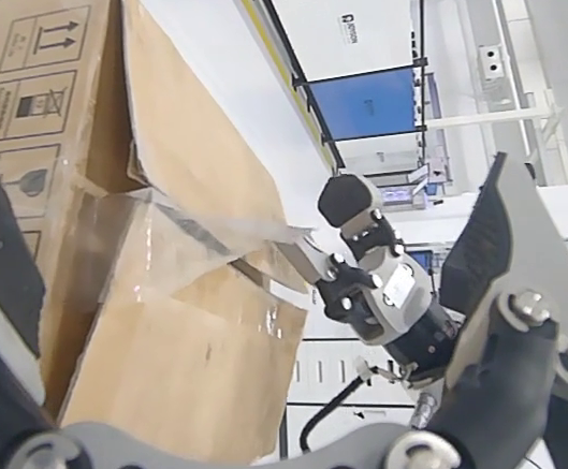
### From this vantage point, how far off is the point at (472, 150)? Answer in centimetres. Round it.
602 cm

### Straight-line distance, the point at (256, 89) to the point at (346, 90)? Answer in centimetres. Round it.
116 cm

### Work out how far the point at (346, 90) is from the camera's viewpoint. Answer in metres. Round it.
3.84 m

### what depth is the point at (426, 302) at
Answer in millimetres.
427 mm

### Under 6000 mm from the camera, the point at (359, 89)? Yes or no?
Yes

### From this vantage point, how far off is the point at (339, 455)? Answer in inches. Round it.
3 in

